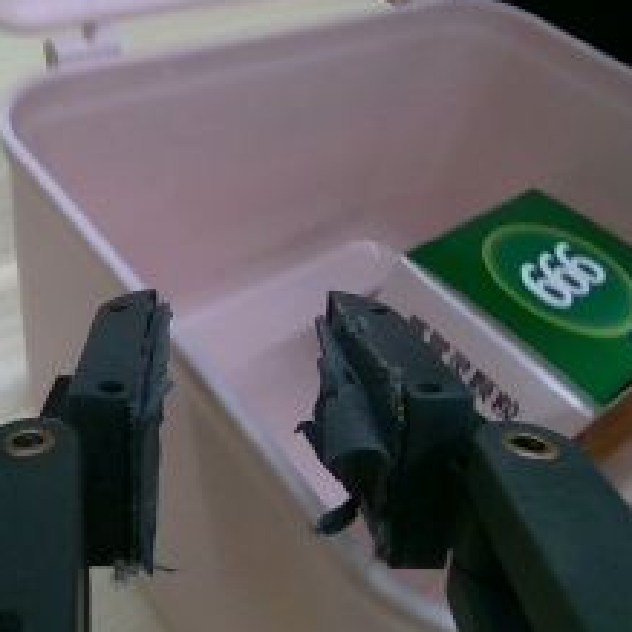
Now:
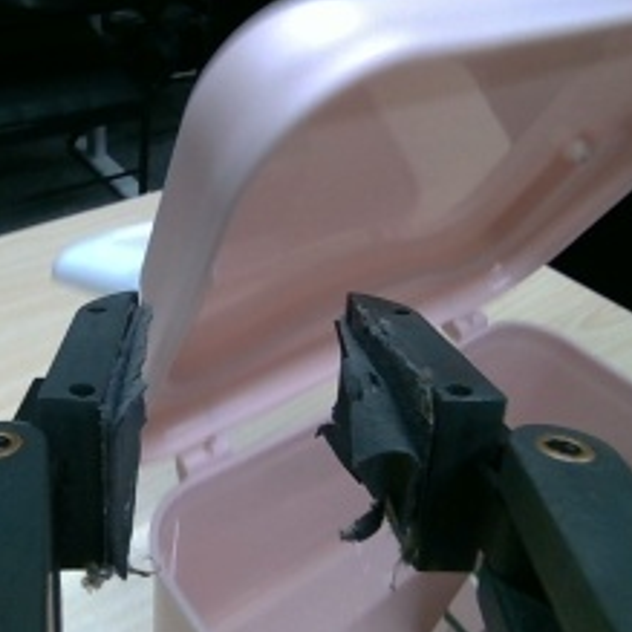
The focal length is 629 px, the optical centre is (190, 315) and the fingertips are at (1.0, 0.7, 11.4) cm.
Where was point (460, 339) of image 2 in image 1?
[410, 0]
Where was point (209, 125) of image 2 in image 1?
out of view
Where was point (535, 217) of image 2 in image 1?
out of view
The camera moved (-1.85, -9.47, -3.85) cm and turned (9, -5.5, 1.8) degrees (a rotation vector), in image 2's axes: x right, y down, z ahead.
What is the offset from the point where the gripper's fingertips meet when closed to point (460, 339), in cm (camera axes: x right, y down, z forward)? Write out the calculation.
Match in image 1: (410, 0)
Lens distortion: small
With the camera's turn undone = (410, 0) rotated by (-9, 5.5, -1.8) degrees = (455, 99)
Parallax in y = 99 - 339 = -240 px
Pixels from centre = 99 - 315 = -216 px
Depth = (focal length * move down - pixels from centre * move ahead) / parallax = (629 * (-9.47) - (-216) * (-3.85)) / (-240) = (-5956.63 - 831.6) / (-240) = -6788.23 / (-240) = 28.3 cm
Right of the camera = (x - centre x) * depth / focal length = (460 - 190) * 28.3 / 629 = 12.1 cm
Down from the camera = (y - centre y) * depth / focal length = (339 - 315) * 28.3 / 629 = 1.1 cm
From the fingertips = (right, down, depth) - fingertips = (12.1, 1.1, 28.3) - (1.0, 0.7, 11.4) = (11.1, 0.4, 16.9) cm
Would the fingertips close on that exact spot? no
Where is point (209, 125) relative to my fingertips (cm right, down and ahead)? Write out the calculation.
Match in image 1: out of view, so can't triangulate
Depth: about 11.0 cm
Right of the camera = (x - centre x) * depth / focal length = (209 - 190) * 11.0 / 629 = 0.3 cm
Down from the camera = (y - centre y) * depth / focal length = (125 - 315) * 11.0 / 629 = -3.3 cm
From the fingertips = (right, down, depth) - fingertips = (0.3, -3.3, 11.0) - (1.0, 0.7, 11.4) = (-0.7, -4.0, -0.4) cm
Would the fingertips close on that exact spot? no
